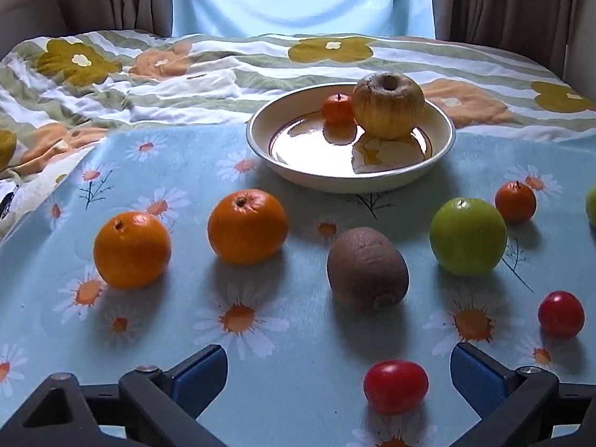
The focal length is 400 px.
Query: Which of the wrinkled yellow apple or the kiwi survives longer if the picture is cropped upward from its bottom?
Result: The wrinkled yellow apple
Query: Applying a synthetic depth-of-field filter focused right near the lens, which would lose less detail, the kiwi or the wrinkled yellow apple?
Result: The kiwi
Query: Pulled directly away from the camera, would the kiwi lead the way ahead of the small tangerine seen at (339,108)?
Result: No
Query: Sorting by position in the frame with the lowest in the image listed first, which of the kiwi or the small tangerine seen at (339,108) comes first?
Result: The kiwi
